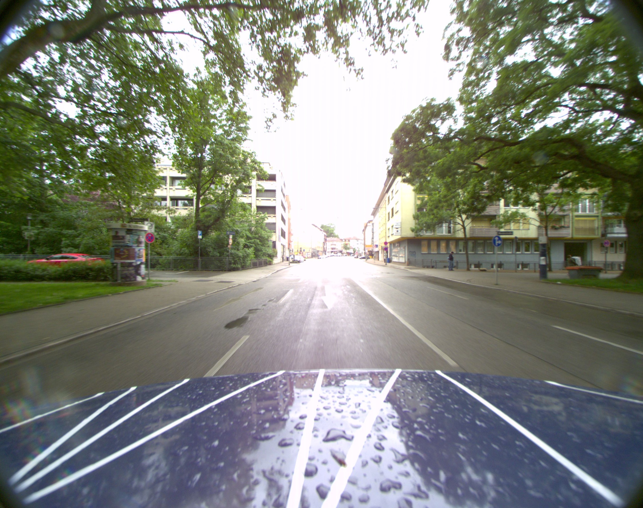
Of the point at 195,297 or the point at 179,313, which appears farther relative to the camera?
the point at 195,297

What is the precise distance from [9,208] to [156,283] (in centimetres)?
2019

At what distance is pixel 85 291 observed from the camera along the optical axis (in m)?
8.86

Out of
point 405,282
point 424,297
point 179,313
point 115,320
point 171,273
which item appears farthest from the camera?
point 171,273

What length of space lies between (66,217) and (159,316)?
24.7 m

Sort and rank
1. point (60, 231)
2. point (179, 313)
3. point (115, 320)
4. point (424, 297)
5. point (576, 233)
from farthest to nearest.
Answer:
point (576, 233)
point (60, 231)
point (424, 297)
point (179, 313)
point (115, 320)

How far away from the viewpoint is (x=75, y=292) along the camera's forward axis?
8627 millimetres

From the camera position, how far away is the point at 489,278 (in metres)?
16.3

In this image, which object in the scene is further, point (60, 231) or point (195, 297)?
point (60, 231)

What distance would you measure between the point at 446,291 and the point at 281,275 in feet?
41.7

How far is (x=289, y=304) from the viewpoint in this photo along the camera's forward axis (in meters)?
7.72

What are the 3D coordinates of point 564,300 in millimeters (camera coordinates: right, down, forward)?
(8857, 1592, 8259)

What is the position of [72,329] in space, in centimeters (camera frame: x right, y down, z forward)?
(-567, 166, 512)

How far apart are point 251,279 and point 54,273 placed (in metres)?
10.2

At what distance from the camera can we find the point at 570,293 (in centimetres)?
925

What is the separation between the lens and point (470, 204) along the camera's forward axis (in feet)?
59.9

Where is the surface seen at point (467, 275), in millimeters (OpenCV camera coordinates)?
(11355, 1516, 17654)

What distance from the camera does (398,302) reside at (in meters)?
7.66

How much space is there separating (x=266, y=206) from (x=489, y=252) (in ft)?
120

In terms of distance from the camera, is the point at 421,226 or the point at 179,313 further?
the point at 421,226

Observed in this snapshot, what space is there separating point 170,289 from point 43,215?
21.6 metres

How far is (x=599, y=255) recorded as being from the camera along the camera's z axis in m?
31.0

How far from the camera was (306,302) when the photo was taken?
8.01 metres
